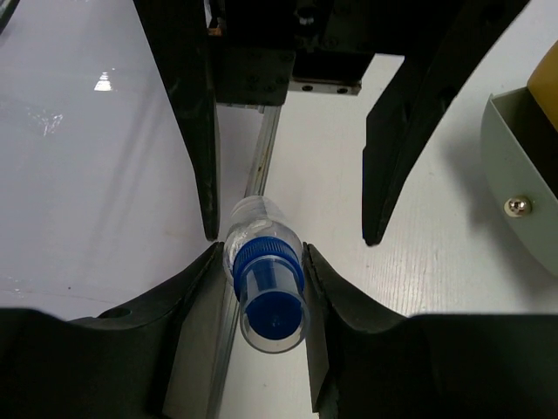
the silver metal rail at <260, 157> observed depth	450 millimetres.
pixel <75, 184> observed depth	460 millimetres.
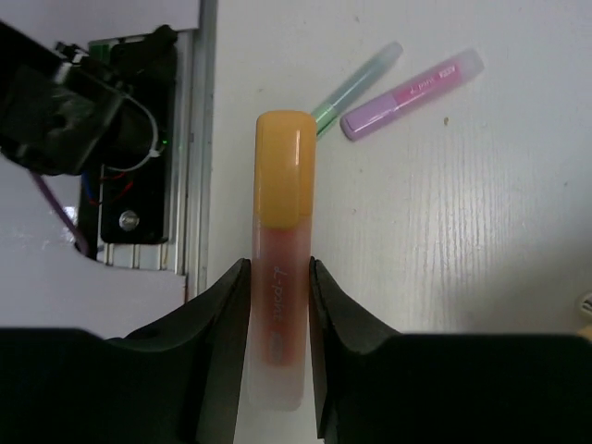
the green highlighter at <356, 88> observed depth	302 millimetres.
the pink highlighter at <412, 95> observed depth	291 millimetres.
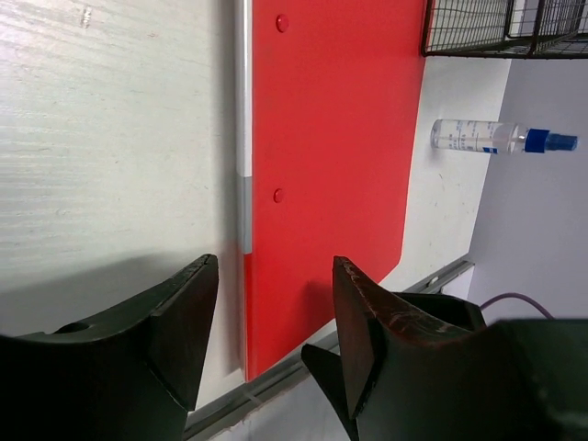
pixel <265, 412> observed depth	269 millimetres.
the red folder at <335, 129> observed depth	234 millimetres.
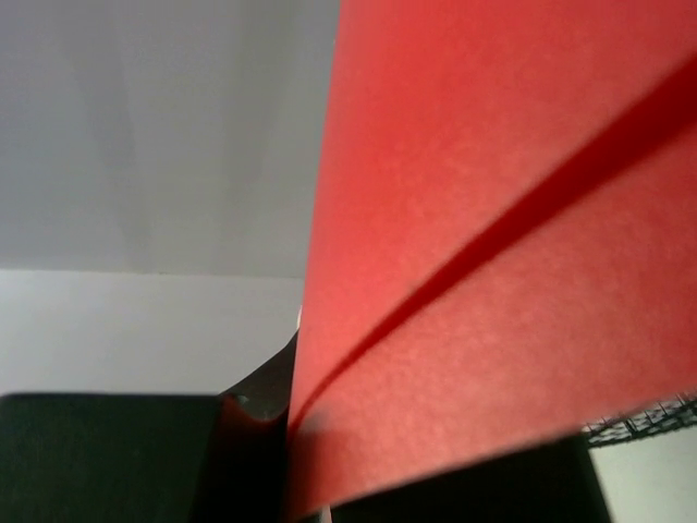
pixel <47, 45> observed depth	479 millimetres.
pixel <281, 313> observed depth	1084 millimetres.
